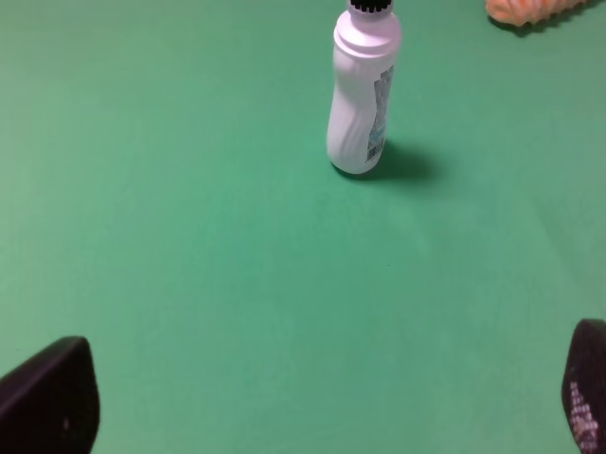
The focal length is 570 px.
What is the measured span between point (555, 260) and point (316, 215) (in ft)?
0.55

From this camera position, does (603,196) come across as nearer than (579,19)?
Yes

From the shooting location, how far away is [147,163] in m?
0.44

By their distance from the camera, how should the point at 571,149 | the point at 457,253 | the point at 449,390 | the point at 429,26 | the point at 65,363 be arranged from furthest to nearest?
the point at 429,26 > the point at 571,149 > the point at 457,253 > the point at 449,390 > the point at 65,363

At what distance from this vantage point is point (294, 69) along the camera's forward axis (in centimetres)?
49.3

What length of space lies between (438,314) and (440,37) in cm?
26.8

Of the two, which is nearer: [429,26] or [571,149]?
[571,149]

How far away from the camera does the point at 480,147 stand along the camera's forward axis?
450 millimetres

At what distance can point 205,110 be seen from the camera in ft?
1.53

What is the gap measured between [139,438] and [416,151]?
0.28m

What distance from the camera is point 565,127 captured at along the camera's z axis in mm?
462

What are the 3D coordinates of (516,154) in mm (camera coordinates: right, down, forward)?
(165, -53, 447)

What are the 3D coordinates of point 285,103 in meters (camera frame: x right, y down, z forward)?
(-0.013, -0.099, 0.472)

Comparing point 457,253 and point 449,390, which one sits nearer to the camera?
point 449,390

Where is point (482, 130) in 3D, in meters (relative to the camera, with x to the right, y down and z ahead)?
(0.143, -0.074, 0.459)

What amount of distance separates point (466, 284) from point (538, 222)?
0.08 metres

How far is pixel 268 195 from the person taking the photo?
42.3 cm

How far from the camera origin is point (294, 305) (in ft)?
1.24

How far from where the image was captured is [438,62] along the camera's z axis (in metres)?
0.50

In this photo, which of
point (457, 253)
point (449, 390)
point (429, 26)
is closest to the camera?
point (449, 390)

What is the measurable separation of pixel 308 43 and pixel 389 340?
0.28 meters

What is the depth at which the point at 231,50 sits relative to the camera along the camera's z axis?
0.50 meters

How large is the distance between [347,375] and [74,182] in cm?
24.3
